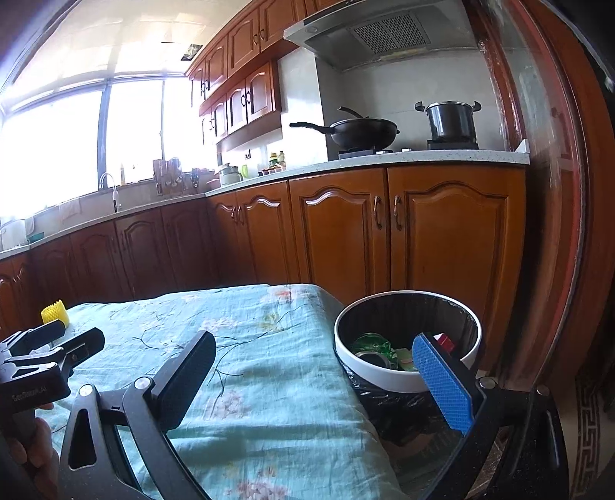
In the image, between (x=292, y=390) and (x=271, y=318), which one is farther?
(x=271, y=318)

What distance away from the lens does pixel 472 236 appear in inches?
22.39

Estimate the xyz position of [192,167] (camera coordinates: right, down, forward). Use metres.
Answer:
(-1.070, -0.857, 1.804)

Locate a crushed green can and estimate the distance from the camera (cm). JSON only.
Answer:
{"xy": [371, 343], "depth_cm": 32.1}

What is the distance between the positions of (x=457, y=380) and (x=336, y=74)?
1566 mm

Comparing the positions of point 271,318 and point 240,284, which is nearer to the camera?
point 271,318

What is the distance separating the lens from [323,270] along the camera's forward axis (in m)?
0.999

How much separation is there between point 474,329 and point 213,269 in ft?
5.533

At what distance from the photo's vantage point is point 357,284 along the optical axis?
2.959 feet

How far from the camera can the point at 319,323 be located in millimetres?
352

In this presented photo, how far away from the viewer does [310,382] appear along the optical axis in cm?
23.5

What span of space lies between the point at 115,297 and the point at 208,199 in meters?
0.946

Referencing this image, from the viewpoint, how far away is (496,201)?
488mm

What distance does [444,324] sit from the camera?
0.326m

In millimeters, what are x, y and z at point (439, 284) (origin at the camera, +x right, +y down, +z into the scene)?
(409, 66, 684)

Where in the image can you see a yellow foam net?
[55,310]

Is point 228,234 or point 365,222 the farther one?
point 228,234

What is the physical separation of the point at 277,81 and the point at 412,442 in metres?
1.711

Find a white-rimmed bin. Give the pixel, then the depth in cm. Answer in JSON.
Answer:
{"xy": [400, 375], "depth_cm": 20.0}

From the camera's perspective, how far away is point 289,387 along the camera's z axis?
9.09 inches
